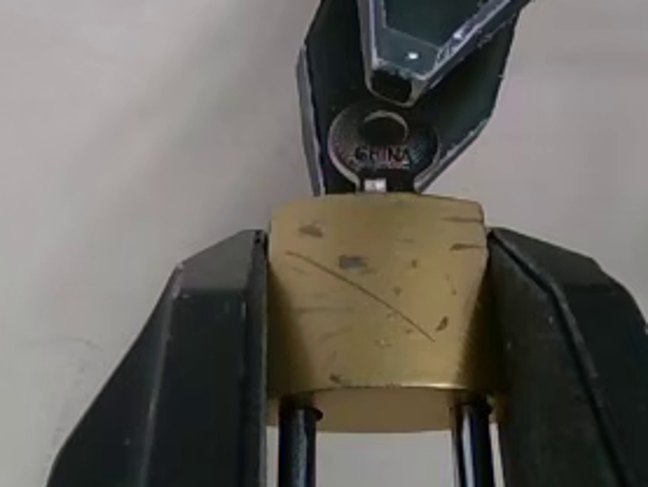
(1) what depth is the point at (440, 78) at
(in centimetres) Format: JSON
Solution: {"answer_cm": 10.3}
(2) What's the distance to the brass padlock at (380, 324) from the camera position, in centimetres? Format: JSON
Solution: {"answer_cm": 9.4}
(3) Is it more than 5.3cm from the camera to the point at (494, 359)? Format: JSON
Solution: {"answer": true}
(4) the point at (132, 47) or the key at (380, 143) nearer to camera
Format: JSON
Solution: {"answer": "key at (380, 143)"}
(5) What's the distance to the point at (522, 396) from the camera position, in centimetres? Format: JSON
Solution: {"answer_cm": 8.8}
